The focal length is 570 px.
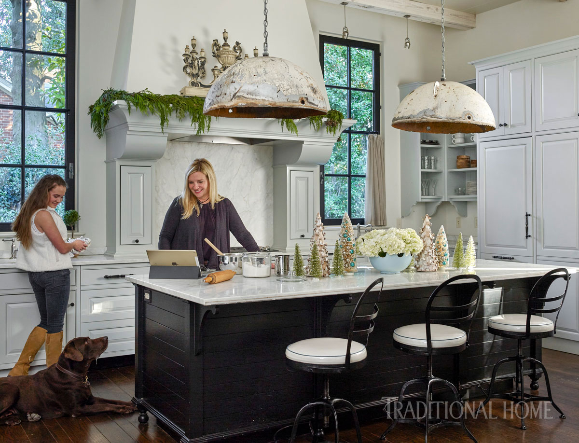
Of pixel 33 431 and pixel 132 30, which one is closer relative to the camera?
pixel 33 431

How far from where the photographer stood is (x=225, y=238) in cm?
408

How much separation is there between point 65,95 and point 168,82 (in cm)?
98

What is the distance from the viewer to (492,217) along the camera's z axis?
5.89m

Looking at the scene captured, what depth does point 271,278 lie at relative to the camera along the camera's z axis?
344cm

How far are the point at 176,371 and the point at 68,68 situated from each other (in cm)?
335

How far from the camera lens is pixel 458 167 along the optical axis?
6.76m

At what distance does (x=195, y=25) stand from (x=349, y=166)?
245 cm

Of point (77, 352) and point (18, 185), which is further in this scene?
point (18, 185)

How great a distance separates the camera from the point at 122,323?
189 inches

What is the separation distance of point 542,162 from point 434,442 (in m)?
3.25

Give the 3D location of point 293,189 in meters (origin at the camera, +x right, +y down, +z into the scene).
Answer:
(0.04, -0.32, 5.75)

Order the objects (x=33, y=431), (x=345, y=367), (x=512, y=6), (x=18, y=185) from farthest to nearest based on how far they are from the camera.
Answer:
(x=512, y=6) > (x=18, y=185) > (x=33, y=431) > (x=345, y=367)

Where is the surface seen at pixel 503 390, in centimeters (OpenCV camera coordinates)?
(157, 123, 419)

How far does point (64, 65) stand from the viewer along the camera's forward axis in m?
5.21

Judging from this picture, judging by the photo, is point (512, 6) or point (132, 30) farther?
point (512, 6)

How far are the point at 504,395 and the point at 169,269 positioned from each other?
7.60ft

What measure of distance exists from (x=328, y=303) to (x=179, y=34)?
3.06 metres

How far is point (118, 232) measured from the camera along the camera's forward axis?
487 cm

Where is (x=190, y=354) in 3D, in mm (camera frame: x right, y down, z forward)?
(-505, 677, 2916)

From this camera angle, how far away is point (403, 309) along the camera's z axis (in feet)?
11.8

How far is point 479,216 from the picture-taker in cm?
602

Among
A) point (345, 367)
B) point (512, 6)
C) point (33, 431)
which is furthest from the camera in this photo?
point (512, 6)
